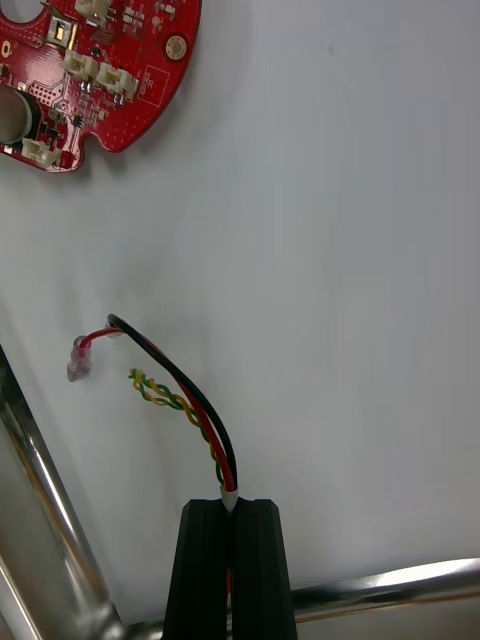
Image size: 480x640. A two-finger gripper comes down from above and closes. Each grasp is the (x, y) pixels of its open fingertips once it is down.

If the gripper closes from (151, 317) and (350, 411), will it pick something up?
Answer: No

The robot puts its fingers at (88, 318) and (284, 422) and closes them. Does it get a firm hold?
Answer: Yes

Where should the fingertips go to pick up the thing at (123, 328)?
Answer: [[154, 385], [195, 319]]

